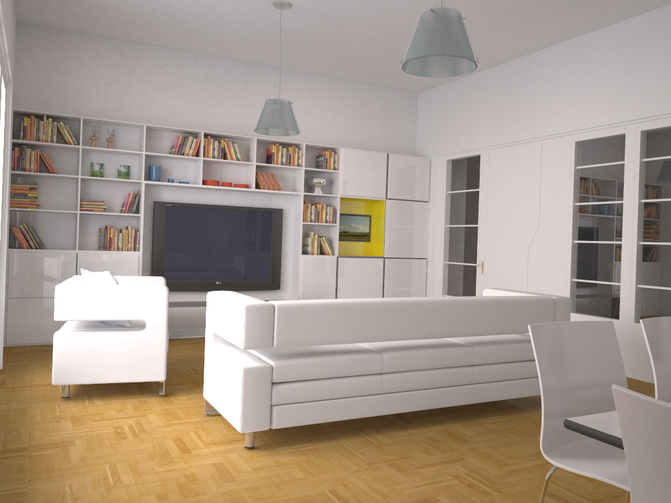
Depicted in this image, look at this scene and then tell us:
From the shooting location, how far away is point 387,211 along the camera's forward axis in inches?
322

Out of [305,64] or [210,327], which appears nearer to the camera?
[210,327]

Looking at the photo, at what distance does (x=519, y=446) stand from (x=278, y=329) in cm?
166

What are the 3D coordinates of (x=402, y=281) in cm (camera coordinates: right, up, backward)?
(95, -61, -830)

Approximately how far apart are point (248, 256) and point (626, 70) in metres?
4.74

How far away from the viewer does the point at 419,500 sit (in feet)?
9.08

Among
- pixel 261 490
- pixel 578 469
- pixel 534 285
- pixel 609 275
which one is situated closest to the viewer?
pixel 578 469

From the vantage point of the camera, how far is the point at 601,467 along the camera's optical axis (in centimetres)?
202

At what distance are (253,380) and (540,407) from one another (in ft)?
7.88

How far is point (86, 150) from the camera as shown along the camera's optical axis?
21.7 ft

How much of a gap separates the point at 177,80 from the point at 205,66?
405mm

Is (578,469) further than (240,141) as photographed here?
No

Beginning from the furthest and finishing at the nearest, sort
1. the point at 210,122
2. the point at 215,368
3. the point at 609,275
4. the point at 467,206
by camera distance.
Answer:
1. the point at 467,206
2. the point at 210,122
3. the point at 609,275
4. the point at 215,368

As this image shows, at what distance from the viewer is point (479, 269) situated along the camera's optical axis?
24.6 feet

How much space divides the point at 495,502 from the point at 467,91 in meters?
6.10

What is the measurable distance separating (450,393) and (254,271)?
406cm

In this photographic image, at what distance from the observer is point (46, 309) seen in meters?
6.21

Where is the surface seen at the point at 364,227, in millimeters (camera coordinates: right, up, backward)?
(419, 169, -8340)

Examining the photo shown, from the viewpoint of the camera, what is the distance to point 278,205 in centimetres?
774

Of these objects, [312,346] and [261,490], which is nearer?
[261,490]

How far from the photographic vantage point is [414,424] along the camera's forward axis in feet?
12.9

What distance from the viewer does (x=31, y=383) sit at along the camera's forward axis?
463 centimetres

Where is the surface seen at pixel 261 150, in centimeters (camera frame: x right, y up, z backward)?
(-97, 116, -761)
